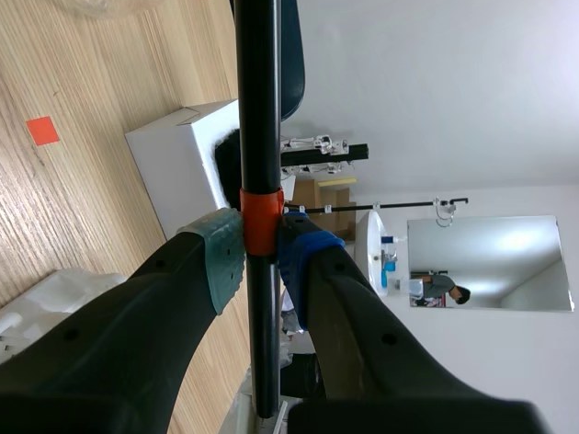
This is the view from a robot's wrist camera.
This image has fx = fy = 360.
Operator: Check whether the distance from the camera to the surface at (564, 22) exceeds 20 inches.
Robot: yes
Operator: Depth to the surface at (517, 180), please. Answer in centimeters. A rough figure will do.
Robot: Estimated at 224 centimeters.
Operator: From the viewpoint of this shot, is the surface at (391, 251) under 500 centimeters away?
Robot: yes
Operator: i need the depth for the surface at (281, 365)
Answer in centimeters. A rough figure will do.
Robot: Close to 225 centimeters.
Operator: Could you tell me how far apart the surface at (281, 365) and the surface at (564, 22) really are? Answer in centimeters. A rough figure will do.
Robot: I get 217 centimeters.
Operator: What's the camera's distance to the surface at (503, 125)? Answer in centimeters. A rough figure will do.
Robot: The camera is 178 centimeters from the surface at (503, 125).
